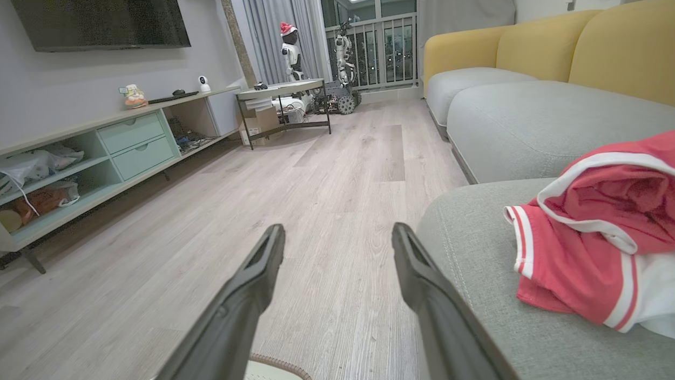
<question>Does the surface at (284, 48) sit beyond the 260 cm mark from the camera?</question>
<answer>Yes.</answer>
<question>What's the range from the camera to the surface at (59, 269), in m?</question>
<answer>About 1.136 m.</answer>
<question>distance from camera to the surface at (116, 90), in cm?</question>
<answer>About 175.5 cm.</answer>
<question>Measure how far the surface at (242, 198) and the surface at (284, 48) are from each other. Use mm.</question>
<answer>About 2557 mm.</answer>
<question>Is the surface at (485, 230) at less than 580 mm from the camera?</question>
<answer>Yes.</answer>
